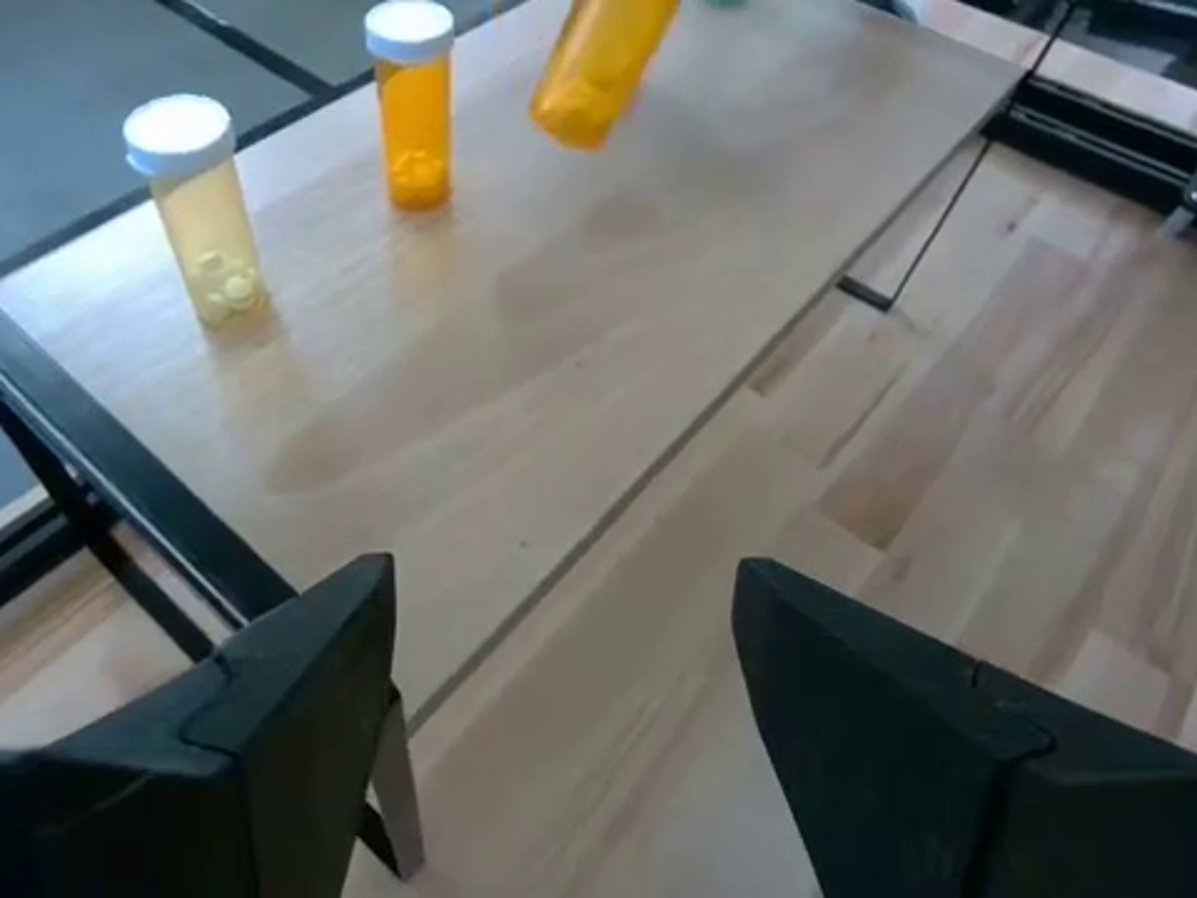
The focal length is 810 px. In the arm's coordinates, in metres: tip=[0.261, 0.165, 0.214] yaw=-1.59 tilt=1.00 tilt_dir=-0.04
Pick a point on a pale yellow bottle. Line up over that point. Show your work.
Pale yellow bottle: pixel (203, 205)
Where the gripper would land: (513, 890)
Gap right in the picture: about -0.091 m
Gap up in the picture: about 0.130 m
Picture right, in the arm's axes = (cos(yaw), sin(yaw)) = (cos(-1.59), sin(-1.59)) = (-0.019, -1.000)
Picture up, in the arm's axes = (-sin(yaw), cos(yaw)) = (1.000, -0.019)
Move = gap right * picture right + gap up * picture up = -0.091 * (-0.019, -1.000) + 0.130 * (1.000, -0.019) = (0.132, 0.089) m
Target = tip + move = (0.261, 0.165) + (0.132, 0.089) = (0.393, 0.254) m
Distance to move = sqrt(0.132^2 + 0.089^2) = 0.159 m
Lined up to begin with (within 0.02 m)? 0.159 >= 0.02, so no
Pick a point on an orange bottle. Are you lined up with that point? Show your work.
Orange bottle: pixel (410, 106)
Where the gripper would land: (513, 890)
Gap right in the picture: about -0.041 m
Gap up in the picture: about 0.189 m
Picture right, in the arm's axes = (cos(yaw), sin(yaw)) = (cos(-1.59), sin(-1.59)) = (-0.019, -1.000)
Picture up, in the arm's axes = (-sin(yaw), cos(yaw)) = (1.000, -0.019)
Move = gap right * picture right + gap up * picture up = -0.041 * (-0.019, -1.000) + 0.189 * (1.000, -0.019) = (0.190, 0.037) m
Target = tip + move = (0.261, 0.165) + (0.190, 0.037) = (0.451, 0.202) m
Distance to move = sqrt(0.190^2 + 0.037^2) = 0.194 m
Lined up (within 0.02 m)? 0.194 >= 0.02, so no
